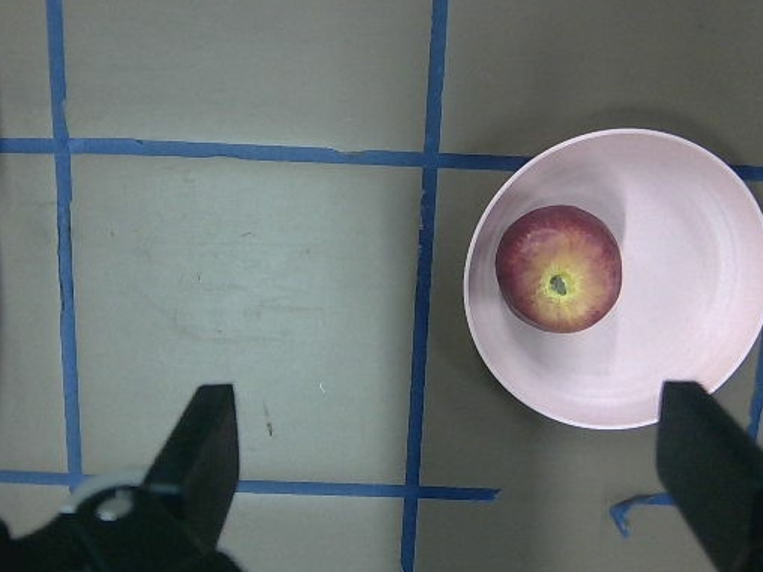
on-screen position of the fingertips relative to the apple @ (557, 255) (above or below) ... Below
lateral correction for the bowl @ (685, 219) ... Right
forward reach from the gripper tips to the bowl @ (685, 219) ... 0.306 meters
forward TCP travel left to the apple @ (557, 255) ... 0.238 meters
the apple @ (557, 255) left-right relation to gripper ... Right
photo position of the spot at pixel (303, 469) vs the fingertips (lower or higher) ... Lower
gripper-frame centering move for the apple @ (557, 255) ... Right: 0.075 meters and down: 0.024 meters
